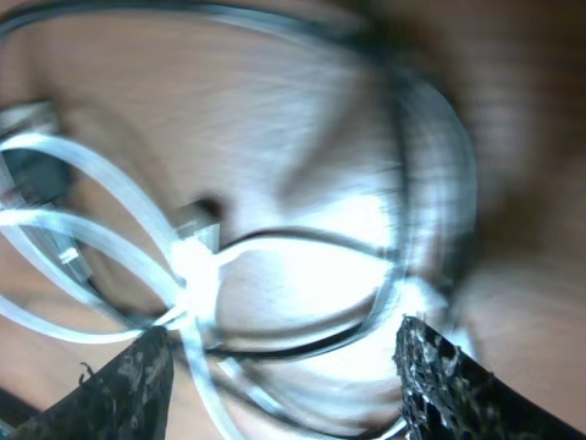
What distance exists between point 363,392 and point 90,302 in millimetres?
133

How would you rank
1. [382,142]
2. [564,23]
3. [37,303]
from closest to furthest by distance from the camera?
[564,23]
[382,142]
[37,303]

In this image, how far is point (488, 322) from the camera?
0.339 ft

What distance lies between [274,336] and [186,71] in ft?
0.31

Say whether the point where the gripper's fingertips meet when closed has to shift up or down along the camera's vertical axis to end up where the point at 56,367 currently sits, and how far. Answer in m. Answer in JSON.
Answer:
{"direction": "down", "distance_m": 0.065}

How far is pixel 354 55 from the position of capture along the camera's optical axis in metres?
0.08

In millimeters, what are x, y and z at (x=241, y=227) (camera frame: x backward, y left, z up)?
(-120, 16, -2)

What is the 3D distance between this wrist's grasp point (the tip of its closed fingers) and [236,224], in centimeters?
4.4

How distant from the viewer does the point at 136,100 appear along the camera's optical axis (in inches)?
4.31

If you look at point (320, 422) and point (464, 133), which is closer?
point (464, 133)

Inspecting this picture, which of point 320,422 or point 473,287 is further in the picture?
point 320,422

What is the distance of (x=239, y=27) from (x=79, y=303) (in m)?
0.17

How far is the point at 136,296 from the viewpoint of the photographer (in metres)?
0.17

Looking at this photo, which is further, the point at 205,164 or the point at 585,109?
the point at 205,164

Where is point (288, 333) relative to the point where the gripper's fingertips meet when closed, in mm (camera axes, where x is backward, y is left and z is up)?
(-44, -3, -5)

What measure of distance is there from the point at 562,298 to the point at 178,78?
106mm

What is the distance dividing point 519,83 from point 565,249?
0.123 ft

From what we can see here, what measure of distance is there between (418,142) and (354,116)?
1.5 cm

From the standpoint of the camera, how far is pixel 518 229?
0.09 metres

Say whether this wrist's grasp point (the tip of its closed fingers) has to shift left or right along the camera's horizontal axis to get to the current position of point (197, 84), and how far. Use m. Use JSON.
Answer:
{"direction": "left", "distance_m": 0.020}

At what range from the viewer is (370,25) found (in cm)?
7.7

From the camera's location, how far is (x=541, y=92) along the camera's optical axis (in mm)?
72

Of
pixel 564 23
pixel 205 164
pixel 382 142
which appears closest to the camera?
pixel 564 23

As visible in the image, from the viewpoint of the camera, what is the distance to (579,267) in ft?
0.28

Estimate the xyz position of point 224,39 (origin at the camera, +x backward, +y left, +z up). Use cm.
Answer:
(-9.0, 1.6, 4.1)

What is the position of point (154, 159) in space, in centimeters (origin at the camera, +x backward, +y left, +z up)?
(-11.9, 4.2, 1.8)

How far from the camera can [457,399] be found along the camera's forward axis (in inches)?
3.00
